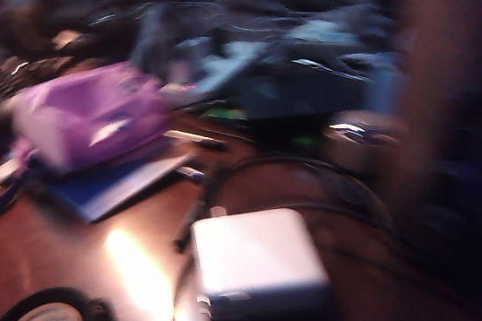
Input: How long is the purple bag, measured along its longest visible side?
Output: Roughly 15.3 centimetres.
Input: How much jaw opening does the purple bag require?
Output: Roughly 9.7 centimetres.
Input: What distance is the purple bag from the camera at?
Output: Roughly 41.3 centimetres.
